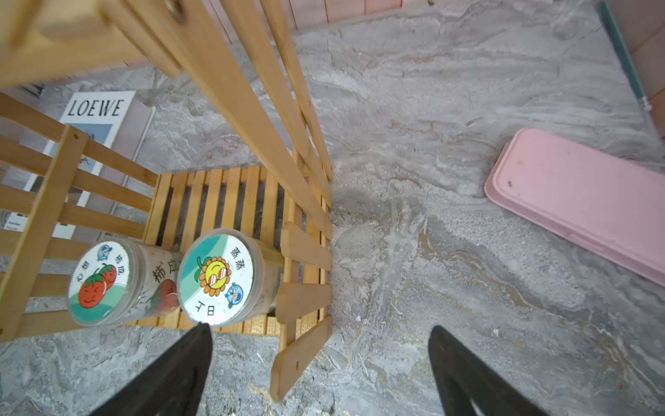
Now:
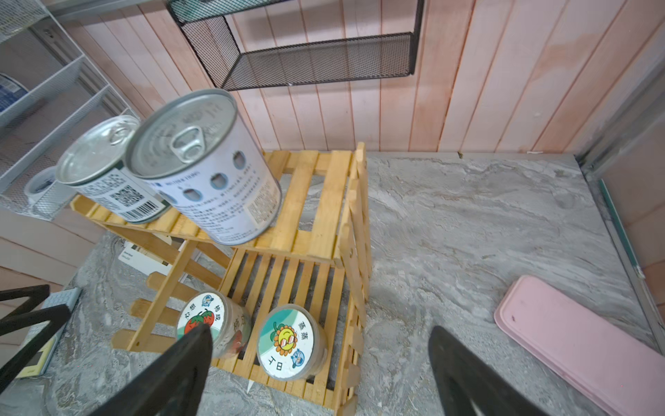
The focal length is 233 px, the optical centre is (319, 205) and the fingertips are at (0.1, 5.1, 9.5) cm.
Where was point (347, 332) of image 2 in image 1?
[283, 242]
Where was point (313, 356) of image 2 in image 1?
[256, 287]
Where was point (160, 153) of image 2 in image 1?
out of view
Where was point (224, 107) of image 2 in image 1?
out of view
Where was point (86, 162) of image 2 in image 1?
out of view
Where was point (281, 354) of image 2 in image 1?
[212, 295]
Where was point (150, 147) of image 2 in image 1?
out of view
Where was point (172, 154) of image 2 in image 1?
out of view
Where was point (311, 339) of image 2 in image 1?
[249, 267]
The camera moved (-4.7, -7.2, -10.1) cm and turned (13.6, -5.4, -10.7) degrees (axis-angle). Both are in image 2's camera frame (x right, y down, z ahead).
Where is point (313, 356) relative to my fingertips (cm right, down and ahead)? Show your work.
In image 1: (256, 287)
Lens distortion: small
With the camera's turn undone = (256, 287) rotated by (-13.6, 5.4, 10.7) degrees = (253, 340)
Parallax in x = 253 - 313 = -60 px
Pixels from centre = 253 - 319 = -66 px
Depth = (focal length * move right - pixels from centre * move ahead) / parallax = (233 * (-4.7) - (-66) * (-10.1)) / (-60) = (-1095.1 - 666.6) / (-60) = -1761.7 / (-60) = 29.4 cm
Right of the camera ~ -0.7 cm
Down from the camera ~ 17.9 cm
Offset = (right, down, depth) - fingertips = (-0.7, 17.9, 29.4) - (0.1, 5.1, 9.5) = (-0.8, 12.8, 19.9) cm
Would the fingertips close on that exact spot? no
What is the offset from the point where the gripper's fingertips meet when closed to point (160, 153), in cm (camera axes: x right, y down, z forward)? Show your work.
In image 1: out of view, so can't triangulate
Depth ~ 14.4 cm
Right of the camera ~ -9.8 cm
Down from the camera ~ -3.0 cm
Offset = (right, down, depth) - fingertips = (-9.8, -3.0, 14.4) - (0.1, 5.1, 9.5) = (-9.9, -8.1, 4.9) cm
Would the fingertips close on that exact spot? no
